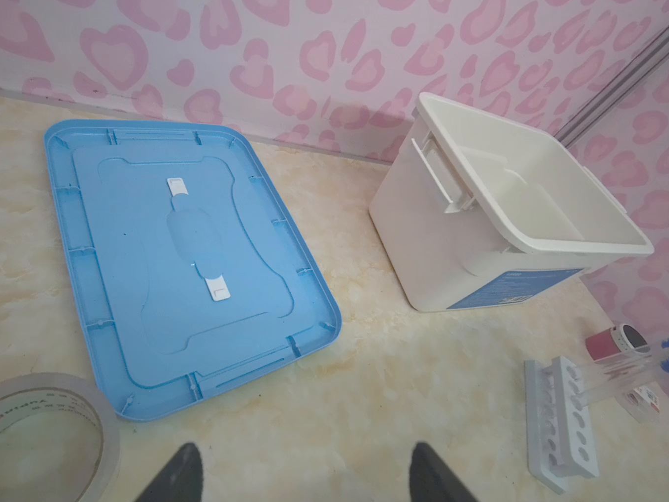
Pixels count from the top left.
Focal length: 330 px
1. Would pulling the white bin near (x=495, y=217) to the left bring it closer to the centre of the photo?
yes
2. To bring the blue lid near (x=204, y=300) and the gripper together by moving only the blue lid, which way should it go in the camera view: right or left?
right
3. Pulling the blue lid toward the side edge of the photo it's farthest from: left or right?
right
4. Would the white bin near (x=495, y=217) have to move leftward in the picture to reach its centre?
yes
